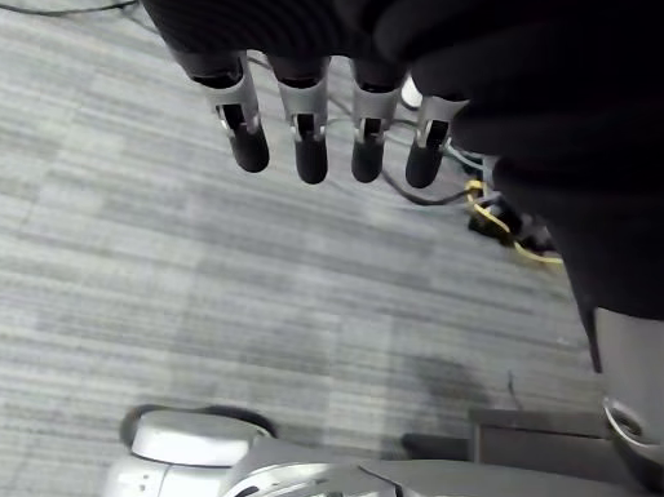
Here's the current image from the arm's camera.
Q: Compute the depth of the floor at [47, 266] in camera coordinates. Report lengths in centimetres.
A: 58.1 centimetres
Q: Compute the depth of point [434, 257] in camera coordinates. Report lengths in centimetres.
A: 75.9 centimetres
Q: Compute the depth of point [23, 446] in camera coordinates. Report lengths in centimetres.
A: 49.8 centimetres
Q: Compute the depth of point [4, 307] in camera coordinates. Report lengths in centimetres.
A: 54.7 centimetres
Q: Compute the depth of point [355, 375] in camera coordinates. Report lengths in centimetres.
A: 64.1 centimetres
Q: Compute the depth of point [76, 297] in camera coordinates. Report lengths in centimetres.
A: 57.6 centimetres
